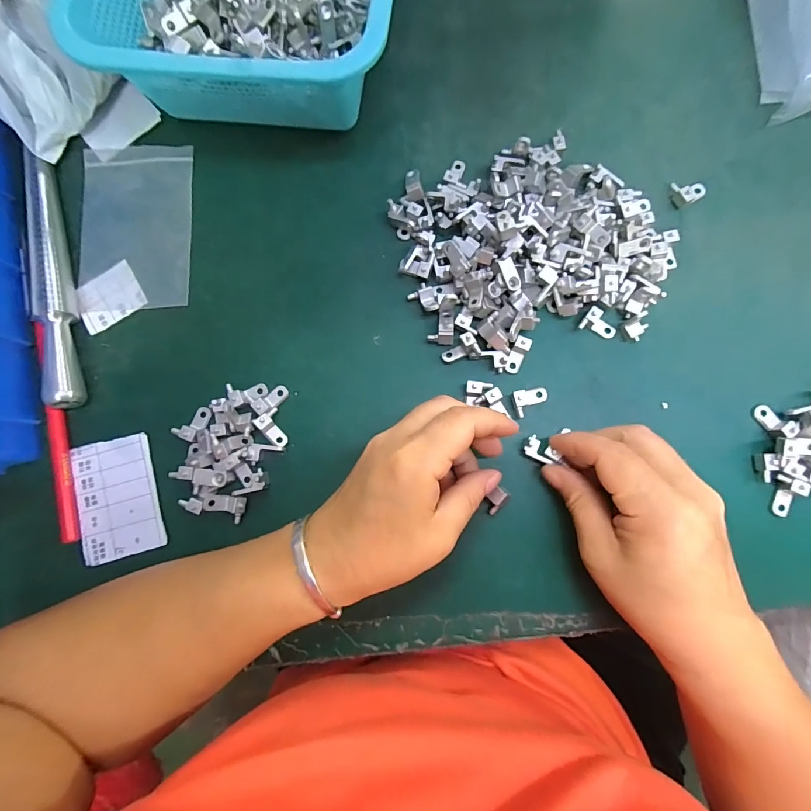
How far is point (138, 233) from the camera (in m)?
0.28
